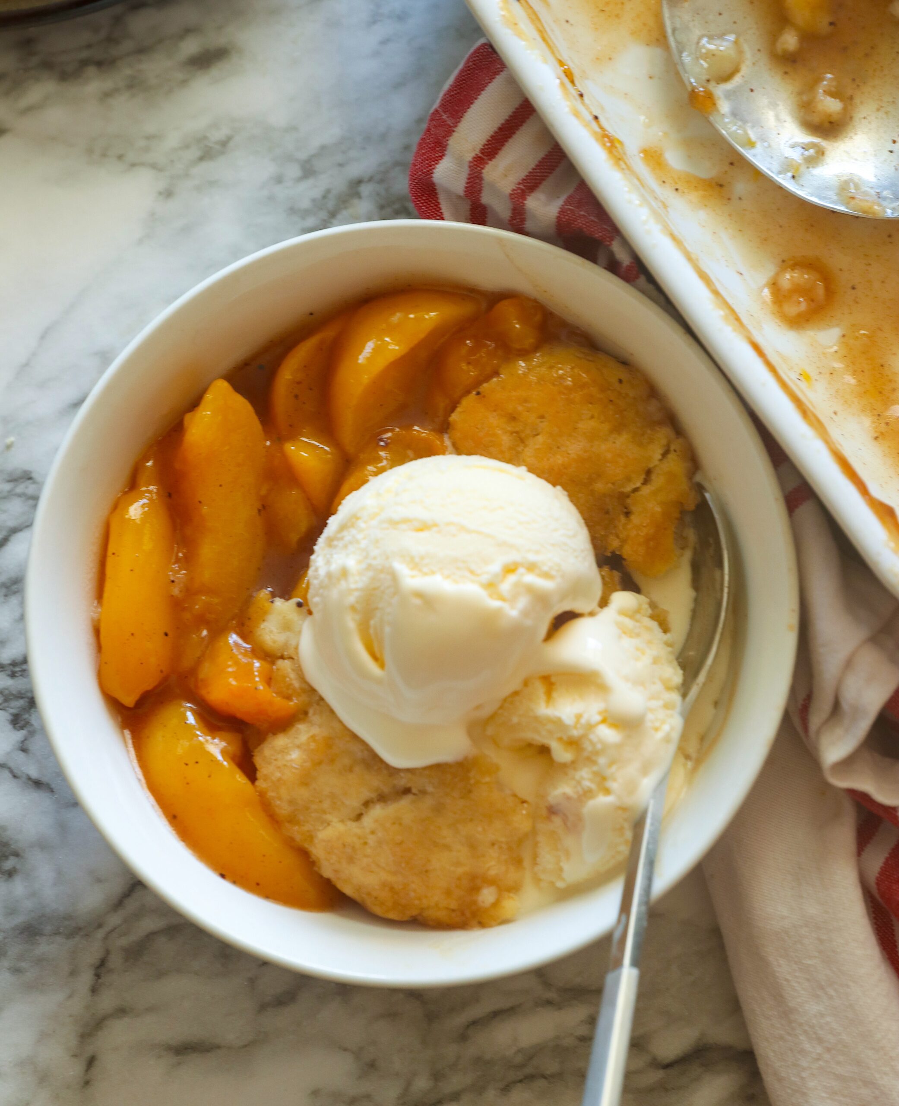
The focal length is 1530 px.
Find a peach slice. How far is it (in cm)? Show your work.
Pixel: (220, 503)
Endpoints: (216, 627), (223, 382)
Apparent size = sqrt((223 - 216)**2 + (627 - 382)**2) = 245 px
Physical size ~ 5.2 cm
Depth = focal length * physical size / apparent size = 1530 * 5.2 / 245 = 32.5 cm
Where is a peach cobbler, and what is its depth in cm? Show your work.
Pixel: (403, 611)
Endpoints: (296, 903), (517, 297)
Apparent size = sqrt((517 - 296)**2 + (903 - 297)**2) = 645 px
Physical size ~ 13.6 cm
Depth = focal length * physical size / apparent size = 1530 * 13.6 / 645 = 32.3 cm
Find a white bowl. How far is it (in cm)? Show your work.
Pixel: (235, 338)
Endpoints: (48, 725), (744, 421)
Apparent size = sqrt((744 - 48)**2 + (725 - 421)**2) = 759 px
Physical size ~ 15.8 cm
Depth = focal length * physical size / apparent size = 1530 * 15.8 / 759 = 31.8 cm
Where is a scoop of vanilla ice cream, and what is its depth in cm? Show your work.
Pixel: (439, 599)
Endpoints: (344, 723), (534, 476)
Apparent size = sqrt((534 - 344)**2 + (723 - 476)**2) = 312 px
Physical size ~ 6.3 cm
Depth = focal length * physical size / apparent size = 1530 * 6.3 / 312 = 30.9 cm
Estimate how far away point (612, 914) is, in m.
0.305
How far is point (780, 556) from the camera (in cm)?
31.1
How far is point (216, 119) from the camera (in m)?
0.361
